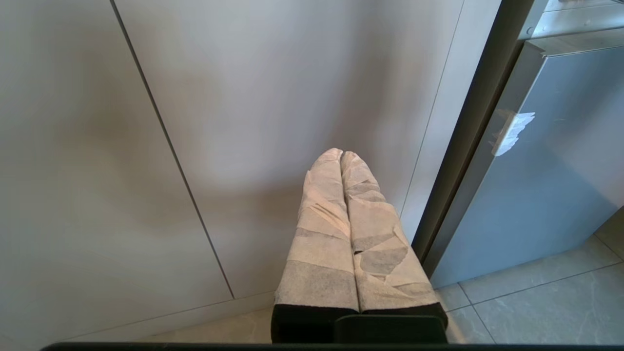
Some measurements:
is pixel (294, 66) closer than 0.28 meters to the camera
no

Measured from the camera, is pixel (465, 173) farther than pixel (595, 82)?
yes

Depth of pixel (54, 274) from the viewer?
roughly 0.598 meters

Is the camera more than 0.64 meters away from pixel (499, 295)?
yes

How far away from the viewer does pixel (488, 56) sit?
roughly 0.562 meters

Estimate the real-world distance between pixel (54, 274) and pixel (294, 66).
roughly 0.577 meters

Can you estimate how far pixel (499, 295) is from pixel (394, 109)?
roughly 0.793 meters

Range to pixel (394, 109)?
roughly 0.565 meters

